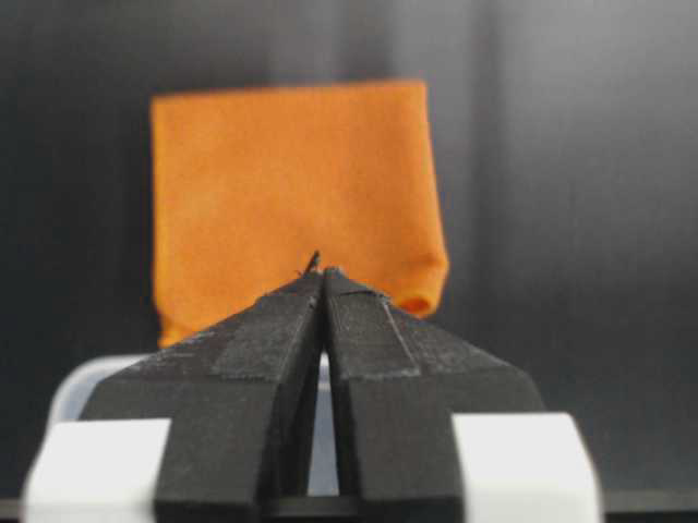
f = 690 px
The z-distance from the camera to the towel near column 295, row 173 is 39.4 centimetres.
From the lens, the spot at pixel column 36, row 192 is about 40.3 centimetres away.
The distance from the camera to the spot at pixel column 641, row 378 is 38.2 centimetres.
The camera sees the spot at pixel column 119, row 307 at a depth of 38.9 centimetres.
Straight-line distance, the spot at pixel column 455, row 106 to the towel near column 295, row 173: 10.5 centimetres.
The spot at pixel column 156, row 16 is at a depth of 42.2 centimetres.
The image puts the spot at pixel column 460, row 283 at a depth of 39.1 centimetres.
From the viewpoint of this photo, the spot at pixel column 51, row 386 is 38.1 centimetres away.
